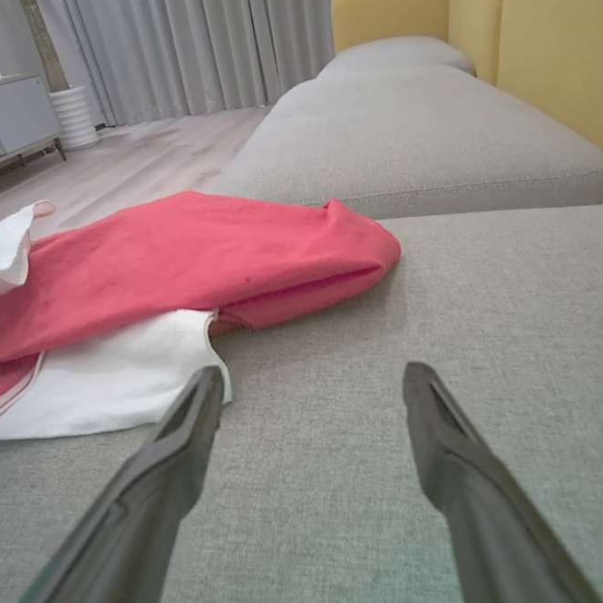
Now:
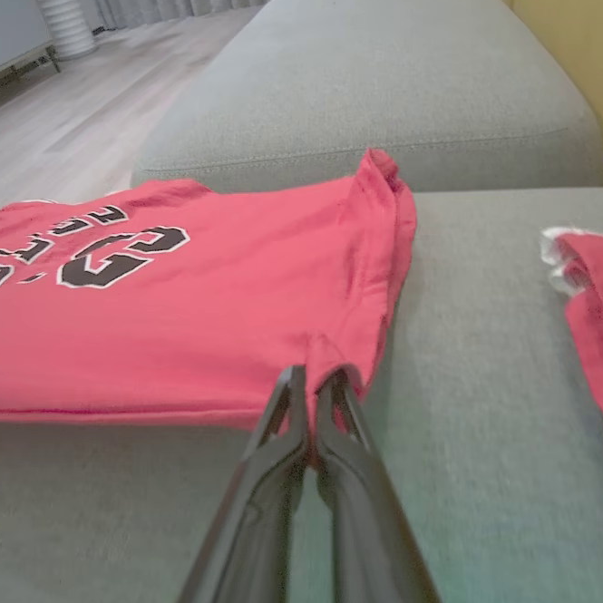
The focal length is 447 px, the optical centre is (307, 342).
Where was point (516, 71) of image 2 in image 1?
[541, 131]
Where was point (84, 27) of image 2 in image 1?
[89, 123]
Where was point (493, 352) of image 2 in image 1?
out of view
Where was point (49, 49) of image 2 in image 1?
[56, 140]
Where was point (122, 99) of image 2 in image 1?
[132, 182]
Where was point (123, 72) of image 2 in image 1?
[130, 160]
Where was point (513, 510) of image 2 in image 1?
out of view
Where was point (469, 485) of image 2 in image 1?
out of view
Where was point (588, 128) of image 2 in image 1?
out of view
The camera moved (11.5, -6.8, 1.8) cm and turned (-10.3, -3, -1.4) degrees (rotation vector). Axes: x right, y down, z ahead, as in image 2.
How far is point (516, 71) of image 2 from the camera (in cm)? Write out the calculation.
In image 1: (541, 131)
Lens distortion: small
Corrected for the turn = (541, 131) rotated by (10.3, 3, 1.4) degrees = (608, 20)
Shift in x = 608 - 516 = 92 px
Pixels from centre = 608 - 307 = 301 px
Depth = (focal length * move right - pixels from centre * move ahead) / shift = (447 * 11.5 - 301 * 1.8) / 92 = (5140.5 - 541.8) / 92 = 4598.7 / 92 = 50.0 cm
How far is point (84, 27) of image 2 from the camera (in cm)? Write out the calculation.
In image 1: (89, 123)
Lens distortion: too large to triangulate
Estimated depth ~ 273.5 cm
